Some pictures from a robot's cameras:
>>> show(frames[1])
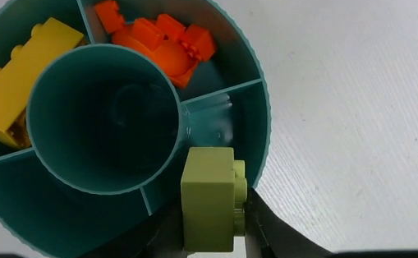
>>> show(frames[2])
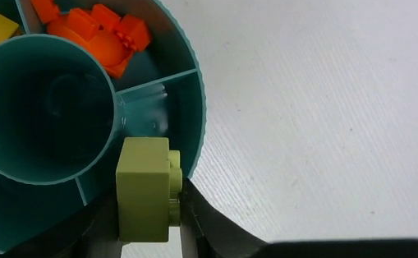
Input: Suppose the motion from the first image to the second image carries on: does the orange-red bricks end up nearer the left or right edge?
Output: Left
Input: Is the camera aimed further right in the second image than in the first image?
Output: Yes
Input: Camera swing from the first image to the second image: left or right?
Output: Right
